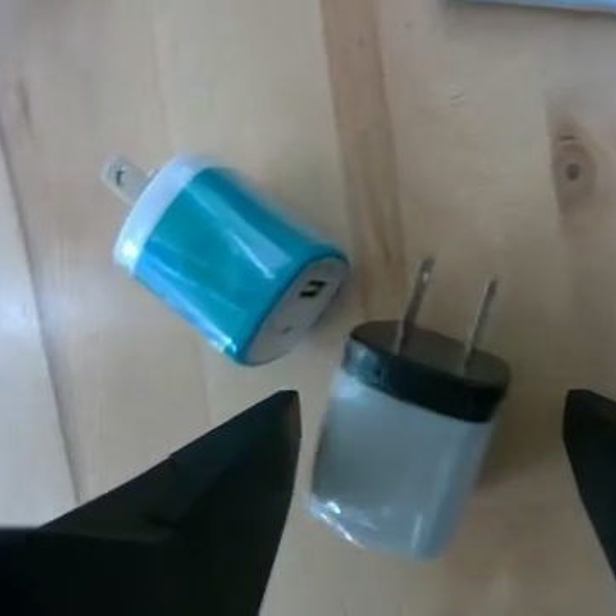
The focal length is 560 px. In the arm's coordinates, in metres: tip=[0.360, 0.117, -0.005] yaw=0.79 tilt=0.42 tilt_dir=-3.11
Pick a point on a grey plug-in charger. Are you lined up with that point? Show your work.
Grey plug-in charger: pixel (418, 384)
Where the gripper would land: (437, 409)
Gap right in the image ≈ 0.002 m
Gap up in the image ≈ 0.009 m
Image right, in the arm's axes = (cos(yaw), sin(yaw)) = (cos(0.79), sin(0.79)) = (0.704, 0.710)
Image up, in the arm's axes = (-sin(yaw), cos(yaw)) = (-0.710, 0.704)
Move = gap right × image right + gap up × image up = 0.002 × (0.704, 0.710) + 0.009 × (-0.710, 0.704) = (-0.005, 0.008) m
Goal = tip + move = (0.360, 0.117) + (-0.005, 0.008) = (0.355, 0.125) m
Distance to move = √((-0.005)² + 0.008²) = 0.009 m
Lined up (within 0.02 m)? 0.009 < 0.02, so yes
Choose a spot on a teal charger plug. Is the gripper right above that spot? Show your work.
Teal charger plug: pixel (242, 271)
Where the gripper would land: (437, 409)
Gap right in the image ≈ -0.030 m
Gap up in the image ≈ 0.028 m
Image right, in the arm's axes = (cos(yaw), sin(yaw)) = (cos(0.79), sin(0.79)) = (0.704, 0.710)
Image up, in the arm's axes = (-sin(yaw), cos(yaw)) = (-0.710, 0.704)
Move = gap right × image right + gap up × image up = -0.030 × (0.704, 0.710) + 0.028 × (-0.710, 0.704) = (-0.041, -0.002) m
Goal = tip + move = (0.360, 0.117) + (-0.041, -0.002) = (0.319, 0.115) m
Distance to move = √((-0.041)² + (-0.002)²) = 0.041 m
Lined up (within 0.02 m)? 0.041 ≥ 0.02, so no
